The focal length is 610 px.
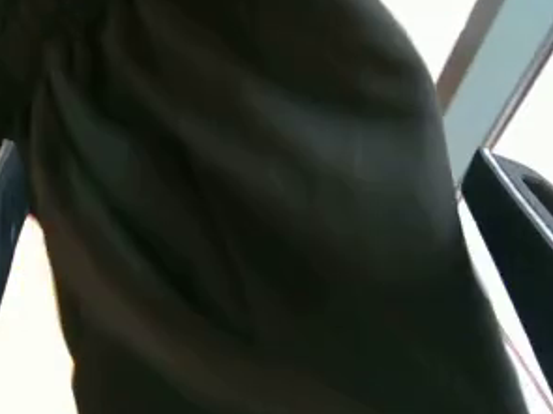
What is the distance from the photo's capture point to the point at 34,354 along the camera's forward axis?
1204 millimetres

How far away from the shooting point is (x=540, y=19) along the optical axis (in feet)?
3.791

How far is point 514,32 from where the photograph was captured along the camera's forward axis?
1.160m

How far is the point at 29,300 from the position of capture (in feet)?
4.209

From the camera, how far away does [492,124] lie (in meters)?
1.347

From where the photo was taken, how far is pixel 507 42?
46.30 inches
